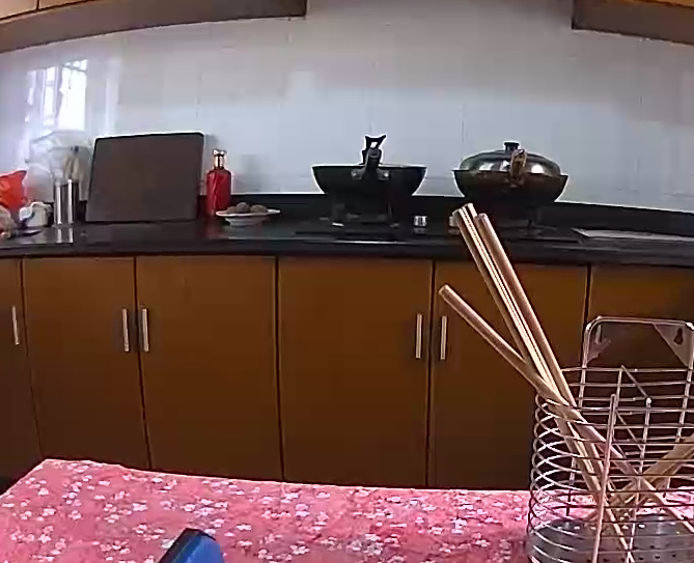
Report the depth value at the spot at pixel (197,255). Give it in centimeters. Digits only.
154.7
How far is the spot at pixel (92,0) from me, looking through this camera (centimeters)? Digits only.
171.0
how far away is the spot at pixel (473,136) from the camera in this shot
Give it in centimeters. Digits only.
198.9
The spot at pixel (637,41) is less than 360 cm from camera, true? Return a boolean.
true
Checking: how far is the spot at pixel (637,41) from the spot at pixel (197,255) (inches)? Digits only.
60.7
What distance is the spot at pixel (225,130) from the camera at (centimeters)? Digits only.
208.0
